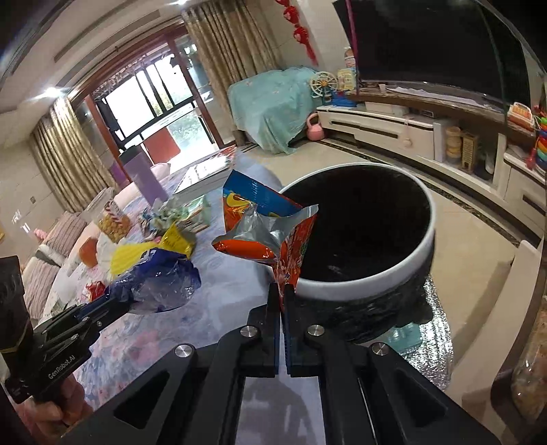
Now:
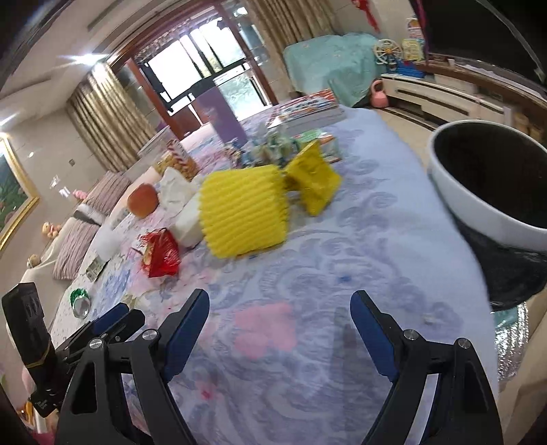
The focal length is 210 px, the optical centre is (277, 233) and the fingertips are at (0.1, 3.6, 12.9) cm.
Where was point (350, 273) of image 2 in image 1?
[187, 315]
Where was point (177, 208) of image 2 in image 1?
[108, 267]
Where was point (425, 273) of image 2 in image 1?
[224, 318]
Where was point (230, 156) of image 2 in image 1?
[141, 225]
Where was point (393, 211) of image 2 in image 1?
[218, 272]
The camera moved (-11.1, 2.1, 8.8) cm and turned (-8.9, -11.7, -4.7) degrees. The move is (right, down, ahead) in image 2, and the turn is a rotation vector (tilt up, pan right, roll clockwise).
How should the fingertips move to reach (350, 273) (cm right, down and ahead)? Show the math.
Same point in image 1: (187, 315)
Lens distortion: too large to triangulate
Depth by eye ≈ 13.8 cm
Right of the camera ≈ 5.1 cm
Down from the camera ≈ 2.7 cm
From the fingertips = (right, down, depth) - fingertips = (5.1, 2.7, 13.8) - (0.1, 3.6, 12.9) = (5.0, -0.9, 0.9) cm
Between the fingers? maybe
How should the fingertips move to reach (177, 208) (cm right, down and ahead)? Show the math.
Same point in image 1: (108, 267)
Lens distortion: too large to triangulate
Depth by eye ≈ 26.2 cm
Right of the camera ≈ -13.5 cm
Down from the camera ≈ -3.4 cm
From the fingertips = (right, down, depth) - fingertips = (-13.5, -3.4, 26.2) - (0.1, 3.6, 12.9) = (-13.6, -7.0, 13.3) cm
Between the fingers? no
